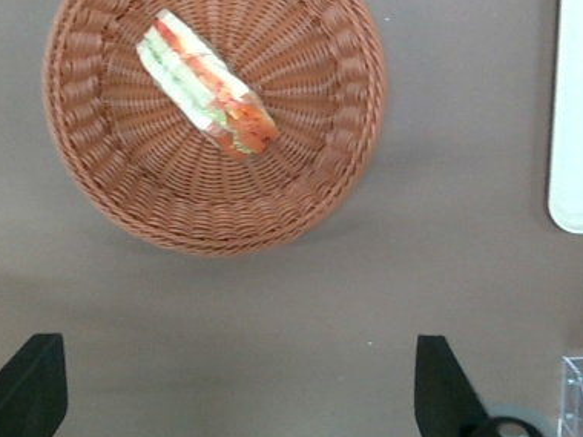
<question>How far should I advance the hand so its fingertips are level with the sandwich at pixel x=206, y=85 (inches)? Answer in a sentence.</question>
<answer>In the gripper's forward direction, the gap from the tips to the sandwich at pixel x=206, y=85 measures 11.7 in.</answer>
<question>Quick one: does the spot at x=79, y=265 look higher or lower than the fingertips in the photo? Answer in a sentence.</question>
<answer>In the photo, the spot at x=79, y=265 appears higher than the fingertips.</answer>
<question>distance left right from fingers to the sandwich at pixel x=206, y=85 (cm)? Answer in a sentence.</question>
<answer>With respect to the gripper tips, the lateral displacement of the sandwich at pixel x=206, y=85 is 4.9 cm left.</answer>
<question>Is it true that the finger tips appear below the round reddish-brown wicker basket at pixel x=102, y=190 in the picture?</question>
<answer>Yes.</answer>
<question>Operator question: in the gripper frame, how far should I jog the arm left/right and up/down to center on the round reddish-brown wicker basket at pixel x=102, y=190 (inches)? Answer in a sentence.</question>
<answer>The in-plane displacement from the gripper axis to the round reddish-brown wicker basket at pixel x=102, y=190 amounts to 5.9 in left and 1.6 in down.</answer>
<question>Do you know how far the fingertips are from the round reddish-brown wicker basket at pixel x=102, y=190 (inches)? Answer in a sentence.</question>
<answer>The round reddish-brown wicker basket at pixel x=102, y=190 is located 15.4 in from the end effector's fingertips.</answer>
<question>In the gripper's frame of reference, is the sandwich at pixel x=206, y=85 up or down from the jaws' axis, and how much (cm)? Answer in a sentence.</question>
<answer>The gripper's vertical error to the sandwich at pixel x=206, y=85, expressed in its own frame, is 5.6 cm up.</answer>
